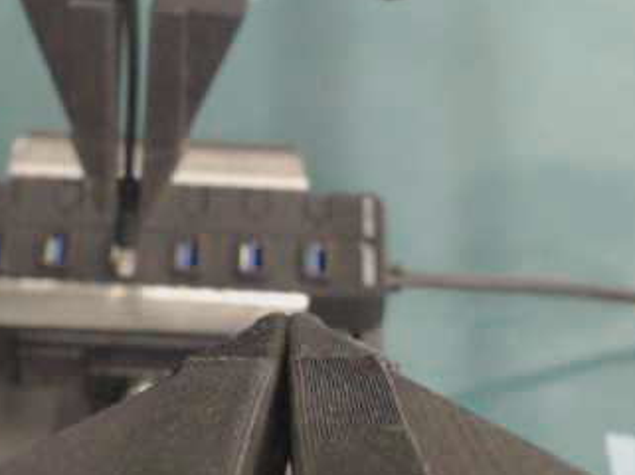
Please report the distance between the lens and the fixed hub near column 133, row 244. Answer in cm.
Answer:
38.9 centimetres
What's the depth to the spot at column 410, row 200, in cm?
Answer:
48.8 centimetres
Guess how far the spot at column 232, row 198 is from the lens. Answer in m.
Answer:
0.412 metres
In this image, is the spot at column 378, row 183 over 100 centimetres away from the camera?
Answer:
no
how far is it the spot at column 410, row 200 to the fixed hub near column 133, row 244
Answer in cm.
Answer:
13.7 centimetres
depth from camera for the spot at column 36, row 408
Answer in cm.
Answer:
38.8 centimetres
